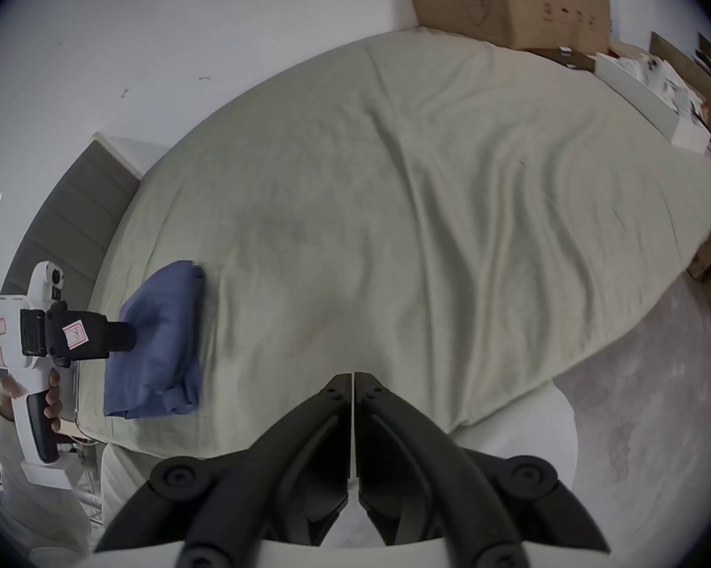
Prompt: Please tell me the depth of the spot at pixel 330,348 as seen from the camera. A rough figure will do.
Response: It's about 20 centimeters away.

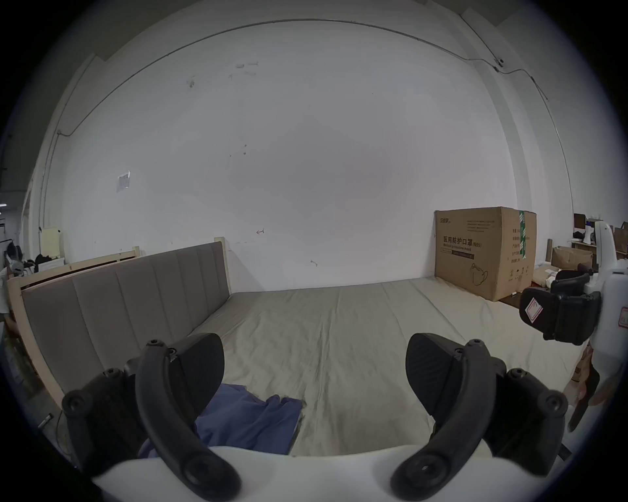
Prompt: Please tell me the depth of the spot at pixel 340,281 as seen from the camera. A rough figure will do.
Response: It's about 123 centimeters away.

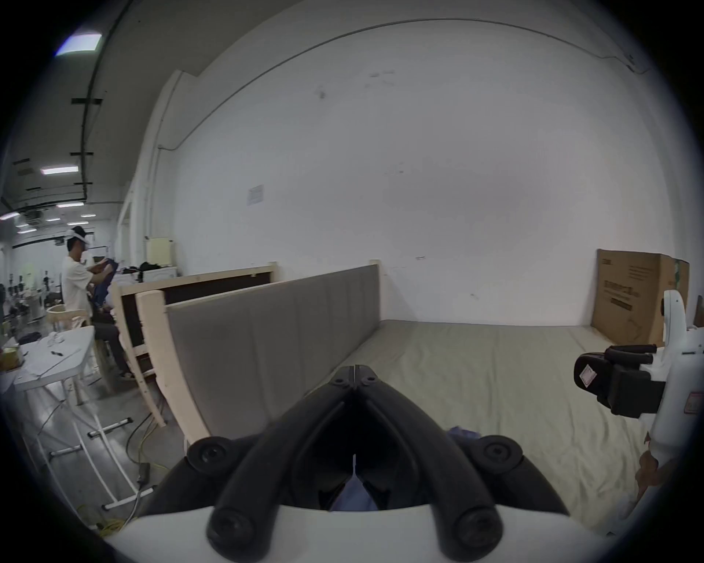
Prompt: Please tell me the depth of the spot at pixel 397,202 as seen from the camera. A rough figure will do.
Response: It's about 122 centimeters away.

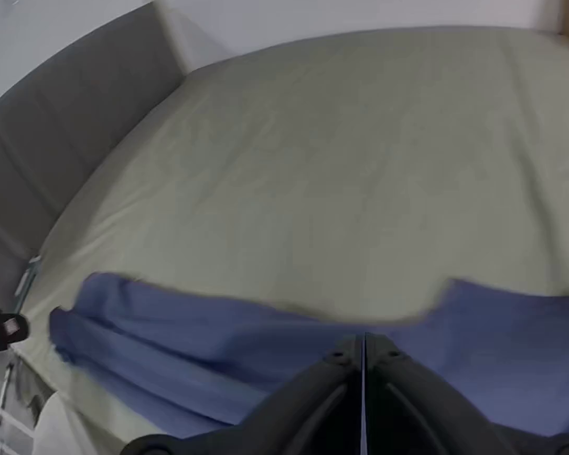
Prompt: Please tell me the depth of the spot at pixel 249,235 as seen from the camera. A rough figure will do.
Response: It's about 43 centimeters away.

